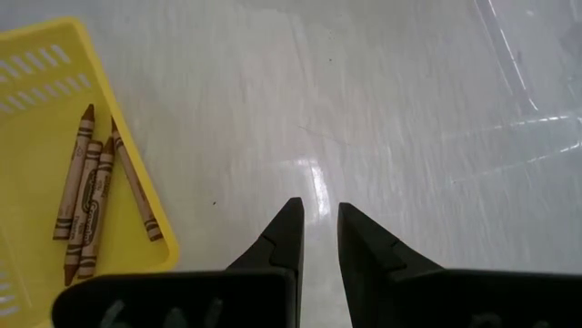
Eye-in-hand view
(1) Say the move that gets the fingers lined up with the yellow tray at [55, 73]. (Unit: centimeters)
Solution: Move the gripper 16.5 cm to the left and 4.5 cm up.
(2) How far must you still advance to be level with the yellow tray at [55, 73] (centimeters)?
Solution: 9.9 cm forward.
